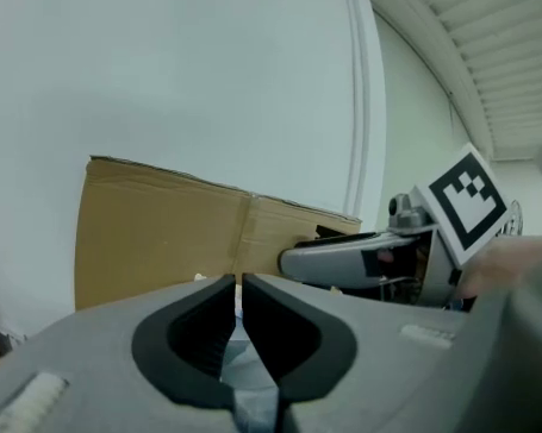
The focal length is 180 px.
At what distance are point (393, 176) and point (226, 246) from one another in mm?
992

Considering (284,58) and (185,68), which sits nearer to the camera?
(185,68)

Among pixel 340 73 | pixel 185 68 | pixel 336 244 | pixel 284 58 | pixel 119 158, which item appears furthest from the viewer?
pixel 340 73

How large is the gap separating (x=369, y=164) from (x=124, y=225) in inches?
23.24

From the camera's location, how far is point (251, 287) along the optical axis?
100 millimetres

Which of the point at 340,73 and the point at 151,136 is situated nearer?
the point at 151,136

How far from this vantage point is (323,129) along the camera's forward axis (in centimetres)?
41.8

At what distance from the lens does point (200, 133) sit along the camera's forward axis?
30.0 centimetres

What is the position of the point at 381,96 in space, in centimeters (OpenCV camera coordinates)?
(37.9, -37.2, 47.4)

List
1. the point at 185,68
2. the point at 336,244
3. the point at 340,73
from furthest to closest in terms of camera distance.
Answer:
the point at 340,73 > the point at 185,68 > the point at 336,244

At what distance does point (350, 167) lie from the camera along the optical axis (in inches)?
18.43

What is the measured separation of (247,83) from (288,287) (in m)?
0.399

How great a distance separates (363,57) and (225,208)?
67.6cm

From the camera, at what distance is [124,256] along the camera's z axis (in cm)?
25.4

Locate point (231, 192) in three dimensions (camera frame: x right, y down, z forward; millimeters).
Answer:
(-70, -43, 315)

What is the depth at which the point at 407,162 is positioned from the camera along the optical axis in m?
0.969

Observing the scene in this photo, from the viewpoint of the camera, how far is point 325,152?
42.8 cm

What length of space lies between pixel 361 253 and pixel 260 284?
0.236 ft

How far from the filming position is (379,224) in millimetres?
888

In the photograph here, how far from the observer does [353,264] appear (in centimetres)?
12.5

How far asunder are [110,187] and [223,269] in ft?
0.823

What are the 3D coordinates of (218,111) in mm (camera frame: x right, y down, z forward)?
(-101, -209, 307)

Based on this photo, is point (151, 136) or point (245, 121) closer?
point (151, 136)
